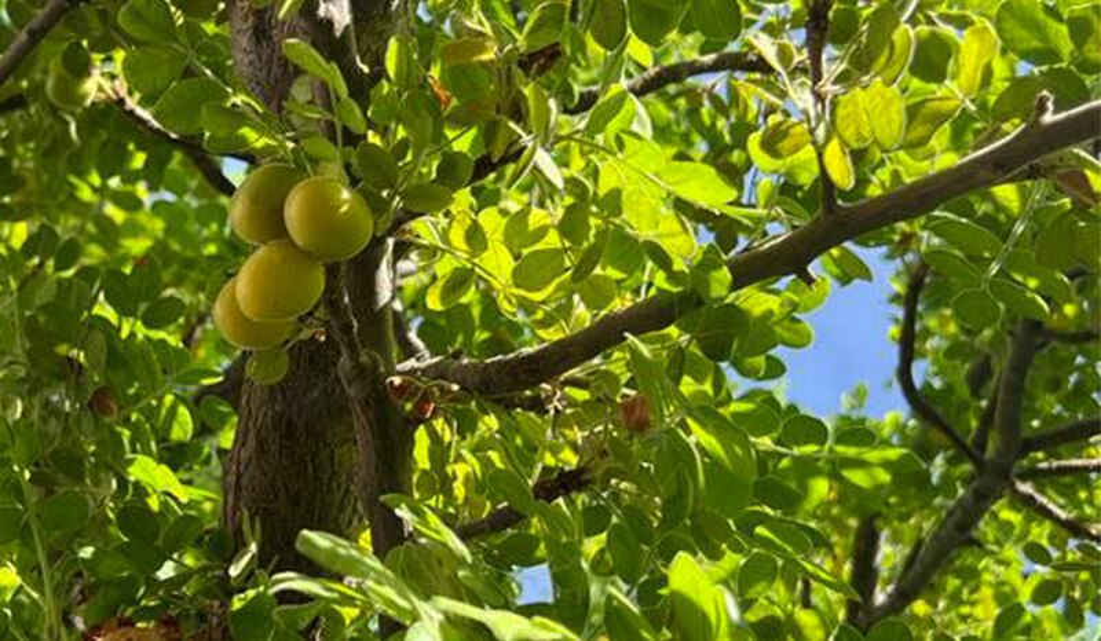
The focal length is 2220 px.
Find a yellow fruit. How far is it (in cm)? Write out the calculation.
Pixel: (328, 219)
Edge pixels: (288, 196), (369, 241)
Size in pixels = √((369 − 288)² + (241 − 196)²) = 93 px
Actual size ≈ 3.5 cm
Depth = focal length × actual size / size in pixels = 2220 × 3.5 / 93 = 83.5 cm
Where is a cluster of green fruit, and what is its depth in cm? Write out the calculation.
Pixel: (286, 251)
Edge pixels: (240, 344), (322, 179)
Size in pixels = √((322 − 240)² + (344 − 179)²) = 184 px
Actual size ≈ 7.2 cm
Depth = focal length × actual size / size in pixels = 2220 × 7.2 / 184 = 86.9 cm
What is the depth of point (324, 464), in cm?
111.9
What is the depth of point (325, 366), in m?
1.11
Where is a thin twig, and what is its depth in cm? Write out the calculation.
Pixel: (909, 369)
Edge pixels: (910, 275), (976, 466)
Size in pixels = √((976 − 910)² + (466 − 275)²) = 202 px
Actual size ≈ 13.5 cm
Depth = focal length × actual size / size in pixels = 2220 × 13.5 / 202 = 148.4 cm
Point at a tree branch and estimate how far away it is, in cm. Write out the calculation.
Pixel: (976, 489)
Edge pixels: (866, 629), (1037, 323)
Size in pixels = √((1037 − 866)² + (629 − 323)²) = 351 px
Actual size ≈ 23.6 cm
Depth = focal length × actual size / size in pixels = 2220 × 23.6 / 351 = 149.3 cm
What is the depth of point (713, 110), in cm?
143.1
